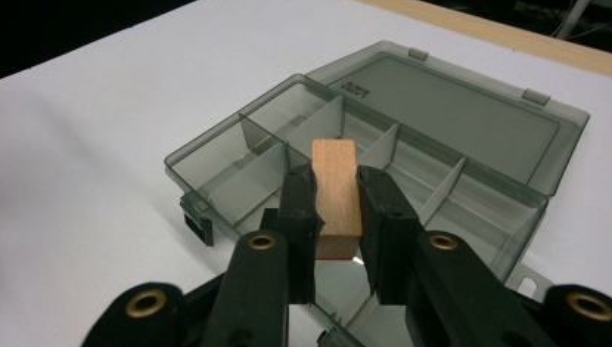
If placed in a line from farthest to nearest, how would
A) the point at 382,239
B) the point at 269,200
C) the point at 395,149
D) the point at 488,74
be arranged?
1. the point at 488,74
2. the point at 395,149
3. the point at 269,200
4. the point at 382,239

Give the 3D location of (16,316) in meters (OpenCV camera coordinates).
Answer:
(-0.171, 0.085, 0.190)

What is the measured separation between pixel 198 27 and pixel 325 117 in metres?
0.274

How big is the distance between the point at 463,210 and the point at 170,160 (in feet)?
0.655

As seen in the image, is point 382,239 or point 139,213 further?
point 139,213

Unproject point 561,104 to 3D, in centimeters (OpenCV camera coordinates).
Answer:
(21.4, -5.8, 26.6)

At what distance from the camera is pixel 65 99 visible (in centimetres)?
32.6

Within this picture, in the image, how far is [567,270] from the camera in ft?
0.624

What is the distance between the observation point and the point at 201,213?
7.51 inches

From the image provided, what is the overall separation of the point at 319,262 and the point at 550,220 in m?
0.158

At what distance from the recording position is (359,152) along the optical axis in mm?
258

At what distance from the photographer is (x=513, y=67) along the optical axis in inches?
12.76

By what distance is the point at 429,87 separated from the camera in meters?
0.302

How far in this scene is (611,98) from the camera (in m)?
0.286

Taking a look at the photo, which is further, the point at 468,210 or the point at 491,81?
the point at 491,81

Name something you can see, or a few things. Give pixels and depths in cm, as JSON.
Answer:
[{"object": "small wooden block", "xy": [335, 188], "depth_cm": 9.0}]

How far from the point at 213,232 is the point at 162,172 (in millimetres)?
89

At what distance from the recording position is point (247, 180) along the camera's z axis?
8.10 inches
